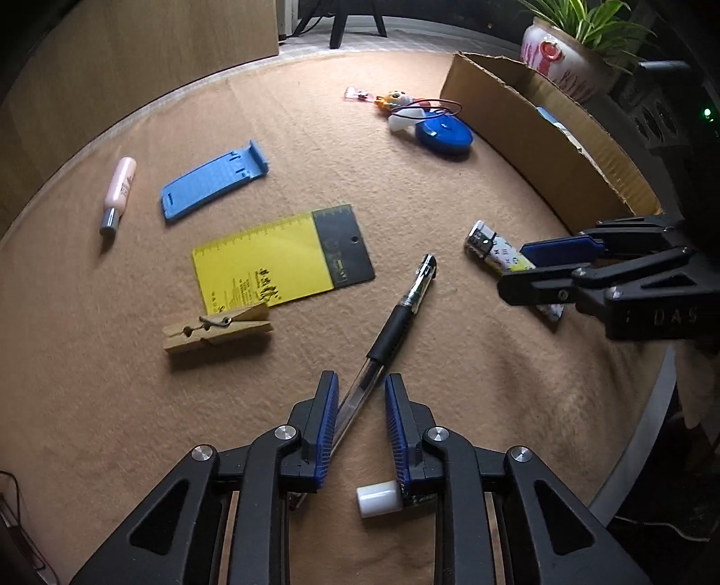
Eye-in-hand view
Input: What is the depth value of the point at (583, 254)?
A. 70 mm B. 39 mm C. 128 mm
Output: C. 128 mm
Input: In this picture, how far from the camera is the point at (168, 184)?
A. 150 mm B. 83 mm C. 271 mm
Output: A. 150 mm
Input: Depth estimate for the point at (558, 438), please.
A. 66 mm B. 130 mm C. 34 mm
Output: B. 130 mm
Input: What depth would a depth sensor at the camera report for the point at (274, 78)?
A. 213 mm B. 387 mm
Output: A. 213 mm
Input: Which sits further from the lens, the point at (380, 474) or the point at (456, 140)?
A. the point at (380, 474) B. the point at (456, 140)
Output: B. the point at (456, 140)
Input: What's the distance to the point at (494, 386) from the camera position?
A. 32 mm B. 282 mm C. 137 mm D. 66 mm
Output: C. 137 mm
